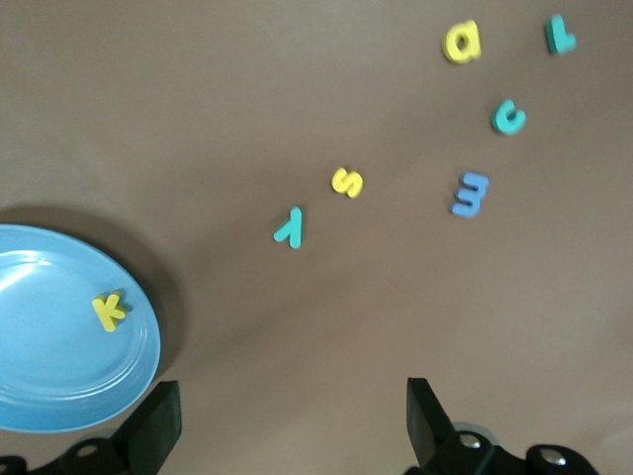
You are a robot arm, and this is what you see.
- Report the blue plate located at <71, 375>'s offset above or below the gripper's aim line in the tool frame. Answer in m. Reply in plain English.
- The up/down offset of the blue plate located at <71, 375> from the tool axis, in the tool frame, is 0.075 metres down.
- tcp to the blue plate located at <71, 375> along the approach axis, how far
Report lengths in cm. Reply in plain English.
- In the pointing direction, the distance still to close between the jaws and the blue plate located at <71, 375> is 17.6 centimetres.
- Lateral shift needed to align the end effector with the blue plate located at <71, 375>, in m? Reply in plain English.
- The off-center distance of the blue plate located at <71, 375> from the gripper centerline is 0.216 metres to the left.
